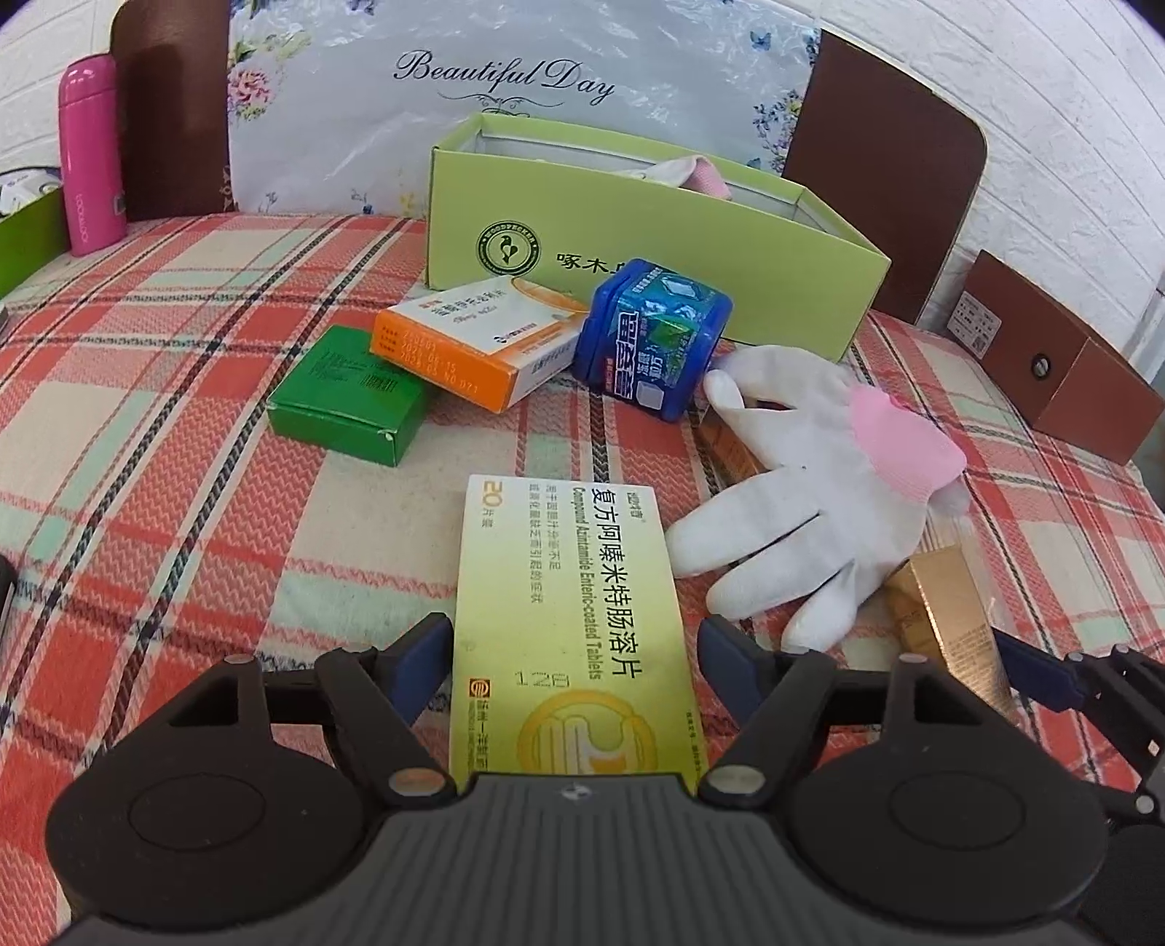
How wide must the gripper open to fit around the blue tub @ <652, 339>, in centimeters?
5.9 cm.

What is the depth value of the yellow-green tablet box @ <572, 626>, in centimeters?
14.1 cm.

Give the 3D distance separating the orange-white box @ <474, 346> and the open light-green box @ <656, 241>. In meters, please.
0.143 m.

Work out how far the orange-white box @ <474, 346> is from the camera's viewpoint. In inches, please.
7.7 in.

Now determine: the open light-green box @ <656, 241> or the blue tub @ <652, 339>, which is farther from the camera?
The open light-green box.

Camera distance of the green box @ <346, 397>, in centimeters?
19.8 cm.

